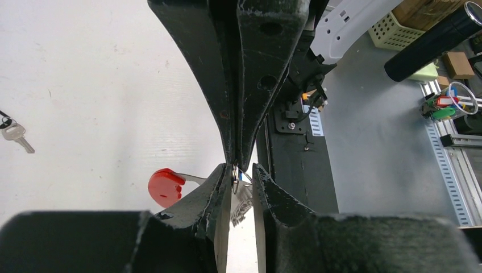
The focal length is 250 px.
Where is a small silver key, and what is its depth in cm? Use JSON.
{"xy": [14, 132], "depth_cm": 35.6}
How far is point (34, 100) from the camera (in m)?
0.381
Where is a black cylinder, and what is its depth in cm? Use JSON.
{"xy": [461, 25], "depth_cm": 52.7}
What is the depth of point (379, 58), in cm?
70.3
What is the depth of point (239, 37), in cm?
10.1
